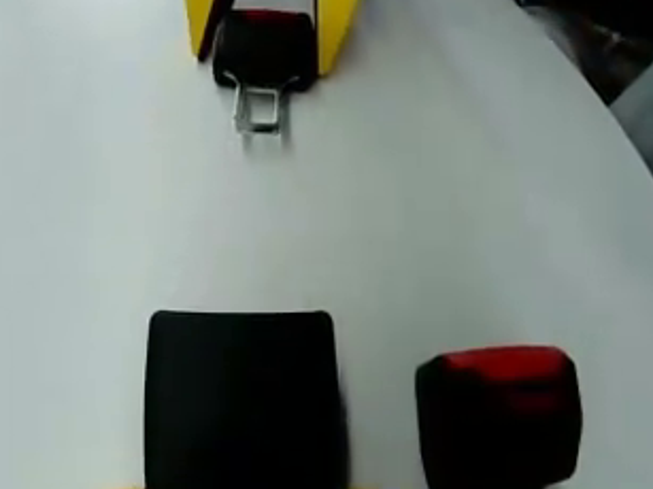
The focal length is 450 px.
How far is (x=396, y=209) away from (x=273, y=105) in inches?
2.99

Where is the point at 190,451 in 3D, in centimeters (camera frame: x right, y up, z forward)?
(-2.9, -4.7, 9.0)

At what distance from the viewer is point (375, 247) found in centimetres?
16.7

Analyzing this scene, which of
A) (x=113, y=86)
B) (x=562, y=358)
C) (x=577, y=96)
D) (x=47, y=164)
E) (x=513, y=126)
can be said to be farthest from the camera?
(x=577, y=96)

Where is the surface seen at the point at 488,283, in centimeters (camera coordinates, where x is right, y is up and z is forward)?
(6.3, -1.4, 16.7)

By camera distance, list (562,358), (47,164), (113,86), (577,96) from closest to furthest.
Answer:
(562,358), (47,164), (113,86), (577,96)

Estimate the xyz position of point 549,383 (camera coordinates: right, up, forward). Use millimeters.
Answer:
(67, -38, 116)

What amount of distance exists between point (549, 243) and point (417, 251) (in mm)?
68

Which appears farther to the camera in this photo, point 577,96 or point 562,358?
point 577,96

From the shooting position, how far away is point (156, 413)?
93 millimetres

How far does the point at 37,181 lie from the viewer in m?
0.161

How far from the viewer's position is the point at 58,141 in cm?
17.4

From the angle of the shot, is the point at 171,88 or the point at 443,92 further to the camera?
the point at 443,92

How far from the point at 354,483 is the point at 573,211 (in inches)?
6.39

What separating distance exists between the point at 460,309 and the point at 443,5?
0.808 ft

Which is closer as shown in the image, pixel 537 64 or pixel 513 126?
pixel 513 126

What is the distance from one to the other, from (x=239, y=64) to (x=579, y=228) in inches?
7.01

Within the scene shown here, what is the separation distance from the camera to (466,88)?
236 mm

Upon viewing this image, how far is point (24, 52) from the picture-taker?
0.697 feet

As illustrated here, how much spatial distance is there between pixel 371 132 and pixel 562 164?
0.356 feet

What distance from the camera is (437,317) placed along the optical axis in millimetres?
156

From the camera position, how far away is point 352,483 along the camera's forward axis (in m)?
0.121

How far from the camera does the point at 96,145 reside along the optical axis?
17.6cm
